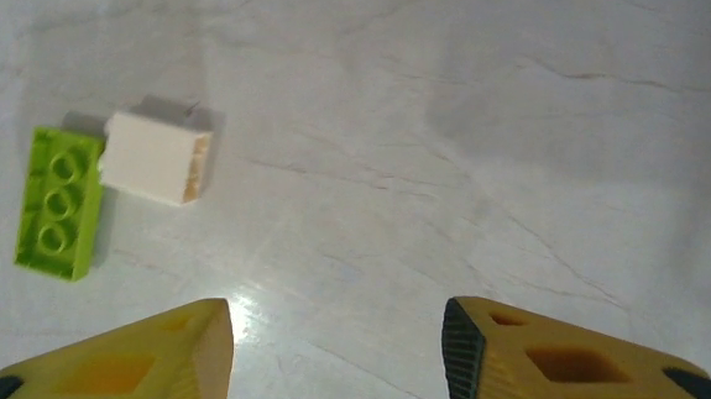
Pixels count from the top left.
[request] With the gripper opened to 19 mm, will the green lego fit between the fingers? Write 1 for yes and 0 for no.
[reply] 0
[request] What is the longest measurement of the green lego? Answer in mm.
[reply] 63 mm
